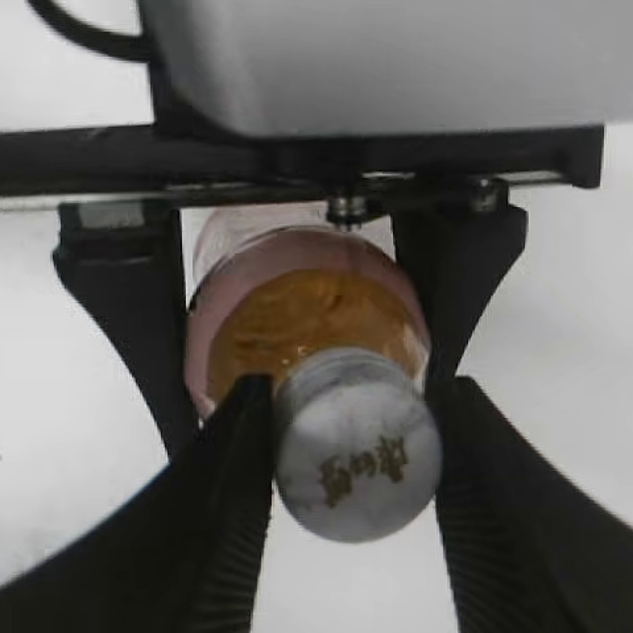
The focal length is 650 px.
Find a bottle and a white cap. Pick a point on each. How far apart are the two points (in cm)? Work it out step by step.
Bottle: at (301, 302), depth ≈ 13.7 cm
White cap: at (359, 455), depth ≈ 10.1 cm
Difference in the image plane ≈ 2.6 cm
Depth difference = 13.7 - 10.1 = 3.6 cm
Distance = sqrt(difference in the image plane^2 + depth difference^2) = sqrt(2.6^2 + 3.6^2) = 4.4 cm
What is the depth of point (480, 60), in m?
0.069
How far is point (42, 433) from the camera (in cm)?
30.4
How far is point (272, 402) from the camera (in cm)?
11.2
